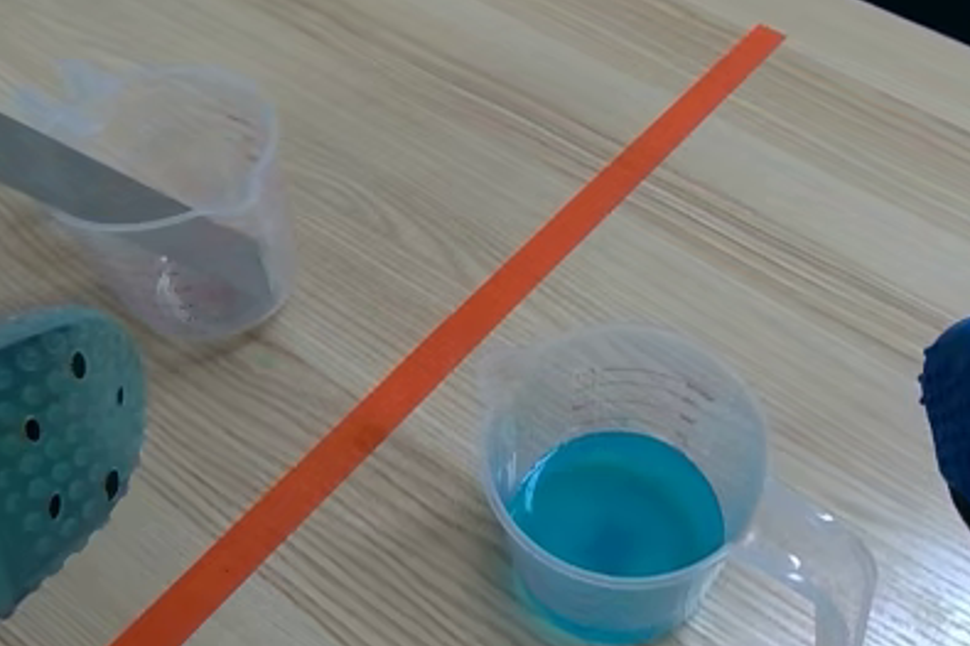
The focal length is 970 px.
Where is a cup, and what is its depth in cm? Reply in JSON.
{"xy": [605, 389], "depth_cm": 34.5}
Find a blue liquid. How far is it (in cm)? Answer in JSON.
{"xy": [617, 504], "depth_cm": 36.7}
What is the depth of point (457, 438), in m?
0.398
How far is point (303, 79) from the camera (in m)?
0.522
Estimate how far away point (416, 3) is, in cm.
56.7
